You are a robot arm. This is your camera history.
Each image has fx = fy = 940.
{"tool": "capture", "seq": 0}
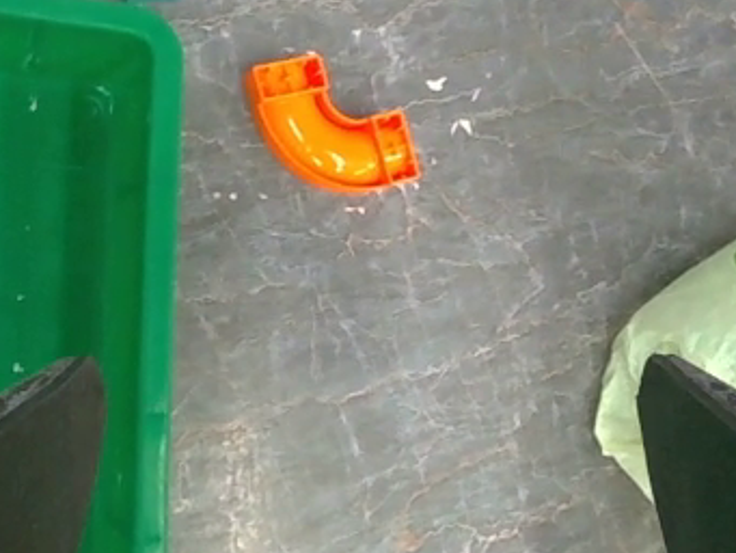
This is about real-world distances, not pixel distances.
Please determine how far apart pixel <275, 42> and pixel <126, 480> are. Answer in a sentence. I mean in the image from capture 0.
The 3D distance between pixel <275, 42> and pixel <126, 480> comes to 20.3 cm.
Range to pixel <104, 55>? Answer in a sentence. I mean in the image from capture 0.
Pixel <104, 55> appears at a camera distance of 34.7 cm.
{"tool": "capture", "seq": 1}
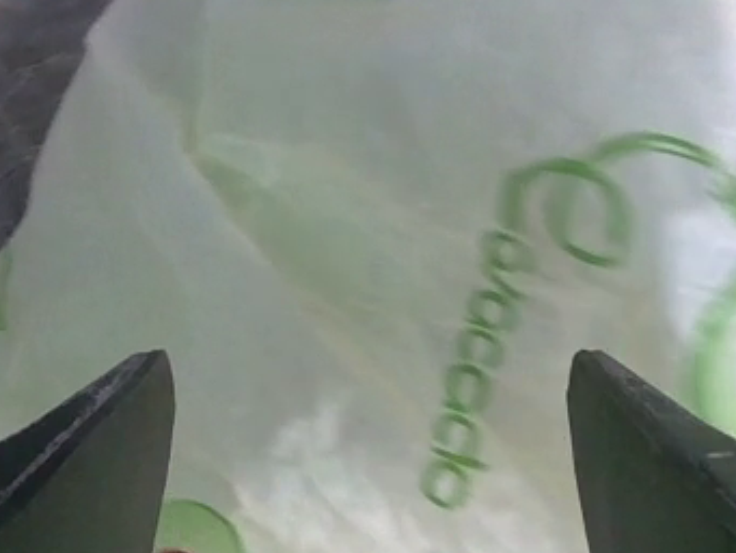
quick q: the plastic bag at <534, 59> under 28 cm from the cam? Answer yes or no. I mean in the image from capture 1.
yes
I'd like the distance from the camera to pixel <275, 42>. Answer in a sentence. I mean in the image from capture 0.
Pixel <275, 42> lies at roughly 41.8 cm from the camera.
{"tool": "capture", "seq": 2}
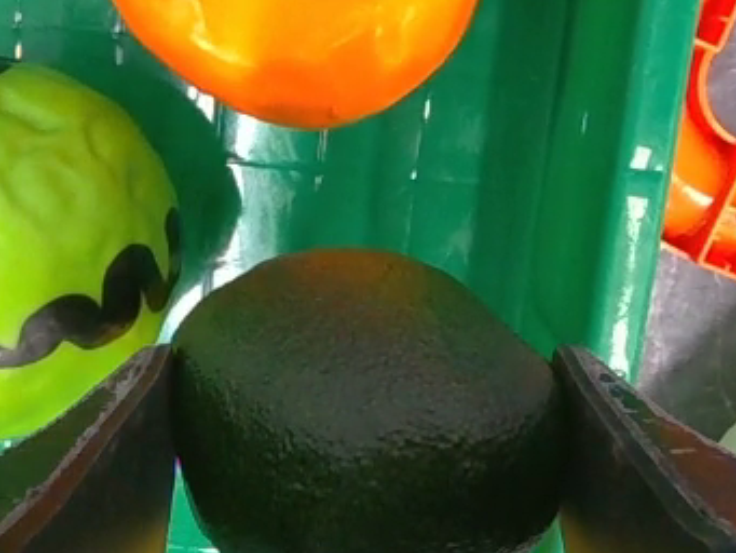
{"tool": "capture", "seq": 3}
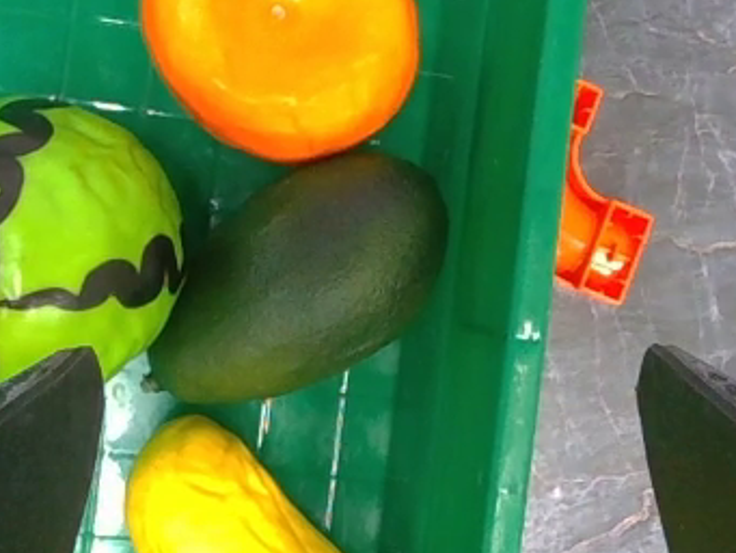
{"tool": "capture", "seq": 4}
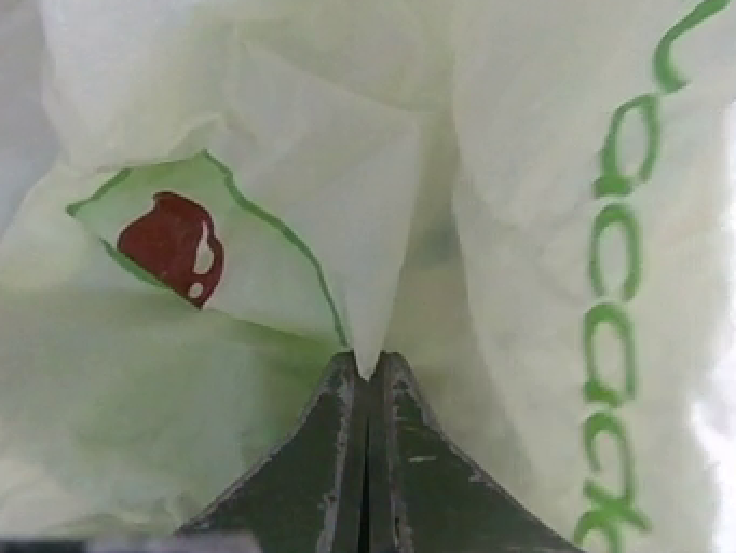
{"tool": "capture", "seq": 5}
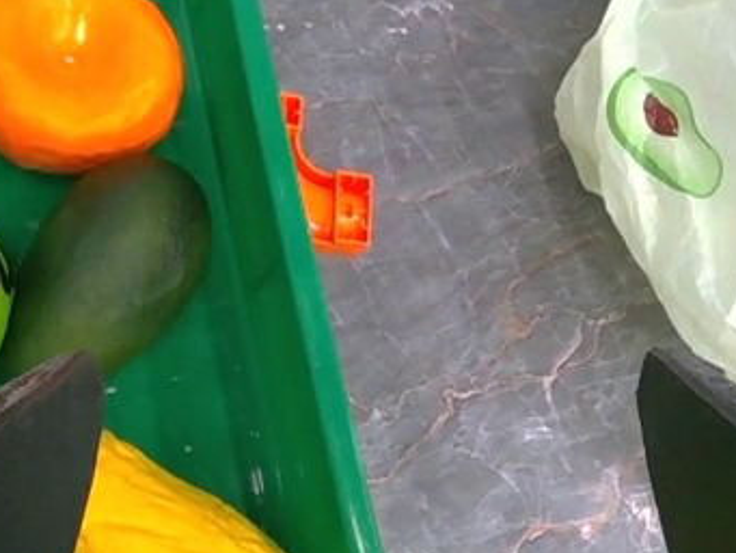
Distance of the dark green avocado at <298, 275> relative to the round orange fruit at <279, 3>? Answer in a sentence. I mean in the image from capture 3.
The distance separating the round orange fruit at <279, 3> and the dark green avocado at <298, 275> is roughly 7.3 cm.
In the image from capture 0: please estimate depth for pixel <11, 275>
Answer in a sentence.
The camera sees pixel <11, 275> at a depth of 36.4 cm.
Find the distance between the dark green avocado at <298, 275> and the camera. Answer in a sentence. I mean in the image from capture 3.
The camera sees the dark green avocado at <298, 275> at a depth of 25.2 cm.
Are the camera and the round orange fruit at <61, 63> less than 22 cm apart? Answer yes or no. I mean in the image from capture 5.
no
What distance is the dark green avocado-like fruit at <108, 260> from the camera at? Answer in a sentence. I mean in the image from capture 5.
The dark green avocado-like fruit at <108, 260> appears at a camera distance of 31.5 cm.
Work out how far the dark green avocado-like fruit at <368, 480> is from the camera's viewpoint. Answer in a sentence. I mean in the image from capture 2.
Looking through the camera, the dark green avocado-like fruit at <368, 480> is about 11.8 cm away.
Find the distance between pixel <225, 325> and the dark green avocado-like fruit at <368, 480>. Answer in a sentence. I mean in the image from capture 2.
The estimated distance from the dark green avocado-like fruit at <368, 480> to pixel <225, 325> is 3.1 cm.
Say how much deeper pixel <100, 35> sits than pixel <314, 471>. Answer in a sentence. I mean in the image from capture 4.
Subtracting the depth of pixel <314, 471> from that of pixel <100, 35> gives 6.0 cm.
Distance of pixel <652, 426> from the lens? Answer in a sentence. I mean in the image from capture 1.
The range from the camera to pixel <652, 426> is 10.8 cm.
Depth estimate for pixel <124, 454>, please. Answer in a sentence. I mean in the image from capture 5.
In camera coordinates, pixel <124, 454> has a depth of 31.5 cm.
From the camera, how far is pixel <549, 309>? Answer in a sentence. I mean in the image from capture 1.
The camera is separated from pixel <549, 309> by 15.0 cm.
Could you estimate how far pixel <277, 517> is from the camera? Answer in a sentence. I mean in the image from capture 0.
From the look of it, pixel <277, 517> is 40.2 cm from the camera.
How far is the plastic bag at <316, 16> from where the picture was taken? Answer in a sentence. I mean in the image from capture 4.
The plastic bag at <316, 16> lies at roughly 16.0 cm from the camera.
